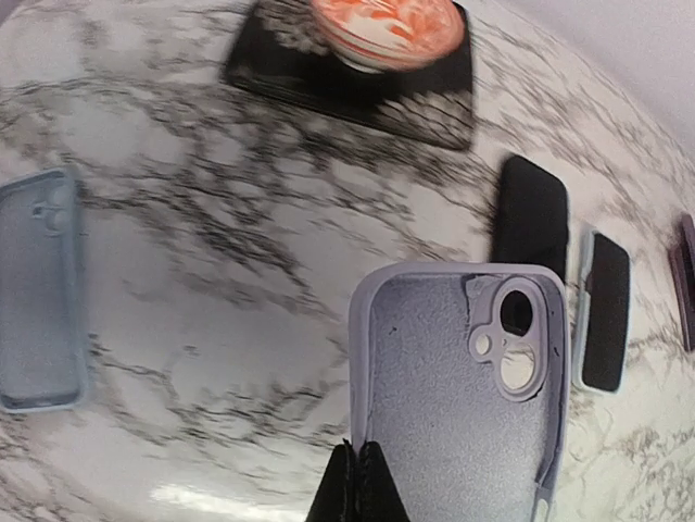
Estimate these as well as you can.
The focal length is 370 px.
Between the black plate at pixel x=434, y=102 and the lilac phone case at pixel x=456, y=393, which is further from where the shot was taken?
The black plate is the farther one.

Find which of the red patterned bowl at pixel x=386, y=23 and point x=216, y=382 lies farther from the camera.
The red patterned bowl at pixel x=386, y=23.

How far is it from the lilac phone case at pixel x=456, y=393 over to the red patterned bowl at pixel x=386, y=23 (cm)?
roughly 28.3cm

Tell me the distance from the viewpoint to point x=174, y=414. (in cm)
It's about 18.5cm away.

From where the camera is, is point x=366, y=199 the more distant one compared to point x=536, y=154?
No.

How much distance lies between the black plate at pixel x=434, y=102 and point x=366, y=199, point to point (cm)?
About 10.6cm.

quick q: point x=599, y=236 under 72cm from the cam?
Yes.

How far is point x=216, y=382 away from point x=536, y=154 (cm)?
32.9cm

